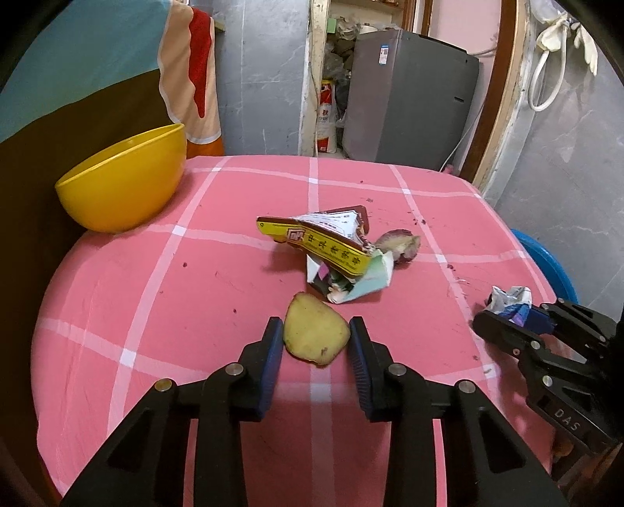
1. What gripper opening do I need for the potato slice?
3.3 cm
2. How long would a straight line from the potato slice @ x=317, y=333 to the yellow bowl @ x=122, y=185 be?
16.3 cm
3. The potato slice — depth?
11.3 cm
